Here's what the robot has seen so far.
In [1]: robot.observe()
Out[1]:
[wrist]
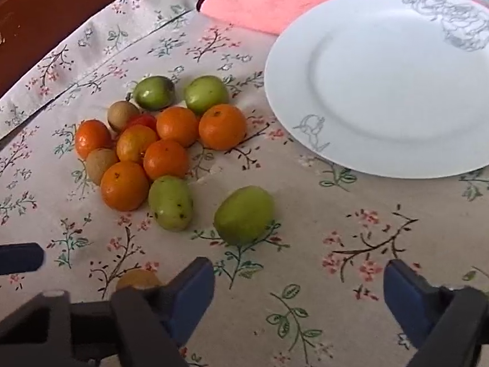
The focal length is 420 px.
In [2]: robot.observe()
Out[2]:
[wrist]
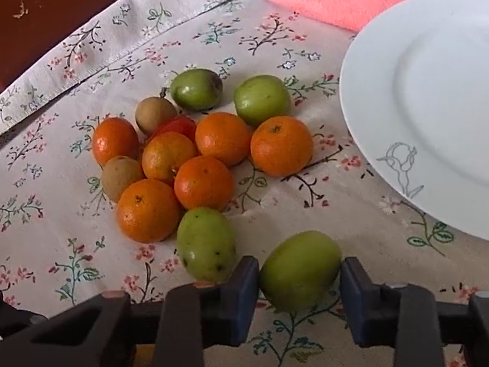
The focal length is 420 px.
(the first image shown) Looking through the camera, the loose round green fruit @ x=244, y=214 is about twenty-two centimetres away.
